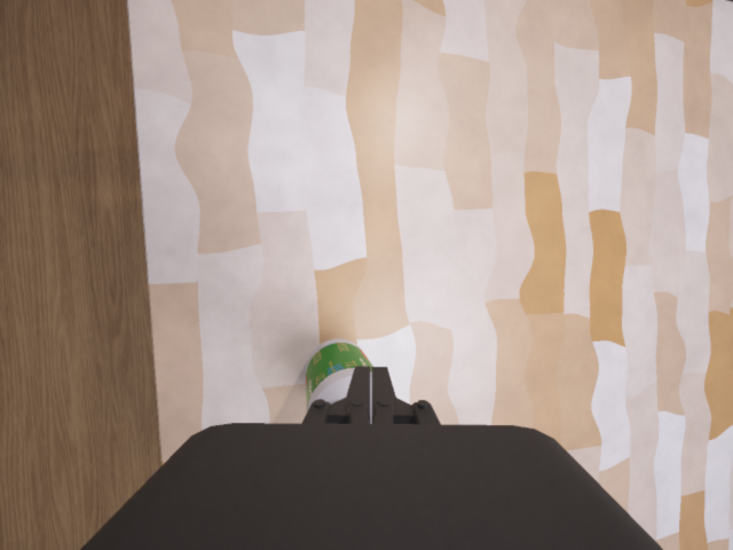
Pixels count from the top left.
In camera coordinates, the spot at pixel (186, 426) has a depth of 263 mm.
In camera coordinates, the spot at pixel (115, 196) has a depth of 822 mm.
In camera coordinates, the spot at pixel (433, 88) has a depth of 304 mm.
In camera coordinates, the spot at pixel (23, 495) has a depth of 799 mm.
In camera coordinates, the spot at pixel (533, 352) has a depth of 344 mm.
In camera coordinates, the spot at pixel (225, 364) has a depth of 268 mm.
